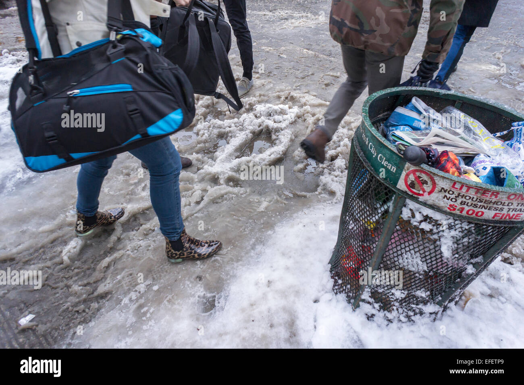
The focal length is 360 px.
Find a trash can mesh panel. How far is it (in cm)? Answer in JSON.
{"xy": [408, 246], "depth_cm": 116.1}
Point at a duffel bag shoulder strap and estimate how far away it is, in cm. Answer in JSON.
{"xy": [224, 67], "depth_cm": 160.4}
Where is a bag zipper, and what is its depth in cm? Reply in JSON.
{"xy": [94, 92], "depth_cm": 102.1}
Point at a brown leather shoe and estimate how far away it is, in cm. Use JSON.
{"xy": [190, 248], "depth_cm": 155.1}
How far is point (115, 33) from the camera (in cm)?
107.4
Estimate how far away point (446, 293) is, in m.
1.217
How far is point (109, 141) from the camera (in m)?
1.051
